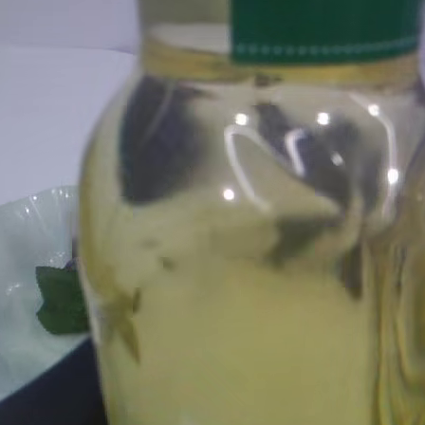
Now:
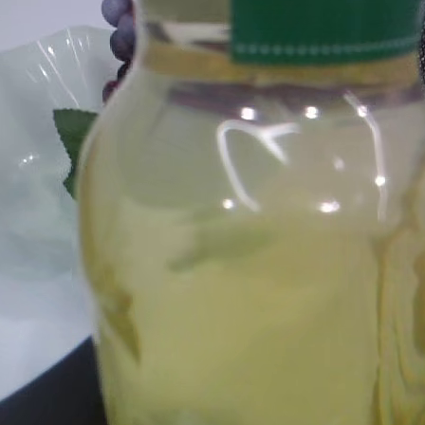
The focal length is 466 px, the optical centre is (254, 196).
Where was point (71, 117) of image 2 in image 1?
[49, 270]
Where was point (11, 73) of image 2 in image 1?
[8, 222]
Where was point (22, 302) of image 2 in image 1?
hidden
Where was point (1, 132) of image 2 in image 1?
out of view
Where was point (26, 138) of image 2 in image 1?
[13, 270]
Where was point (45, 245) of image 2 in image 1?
[18, 358]
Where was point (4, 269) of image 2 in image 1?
out of view
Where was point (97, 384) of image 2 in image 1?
on the gripper
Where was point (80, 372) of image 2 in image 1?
on the gripper
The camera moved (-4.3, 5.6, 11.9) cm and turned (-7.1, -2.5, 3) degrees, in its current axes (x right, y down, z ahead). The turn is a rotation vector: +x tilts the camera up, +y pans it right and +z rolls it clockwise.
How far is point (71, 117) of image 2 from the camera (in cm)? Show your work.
Same point in image 1: (49, 270)
Lens distortion: small
Corrected for the turn = (49, 270) rotated by (7.1, 2.5, -3) degrees = (78, 221)
Parallax in y = 221 - 117 = 104 px
Pixels from centre = 221 - 196 = 25 px
Depth = (focal length · move down - pixels from centre · move ahead) / parallax = (466 · 5.6 - 25 · 11.9) / 104 = (2609.6 - 297.5) / 104 = 2312.1 / 104 = 22.2 cm
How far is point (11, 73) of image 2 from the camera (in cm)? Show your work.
Same point in image 1: (8, 222)
Lens distortion: small
Corrected for the turn = (8, 222) rotated by (7.1, 2.5, -3) degrees = (34, 176)
Parallax in y = 176 - 73 = 103 px
Pixels from centre = 176 - 196 = -20 px
Depth = (focal length · move down - pixels from centre · move ahead) / parallax = (466 · 5.6 - (-20) · 11.9) / 103 = (2609.6 - (-238)) / 103 = 2847.6 / 103 = 27.6 cm
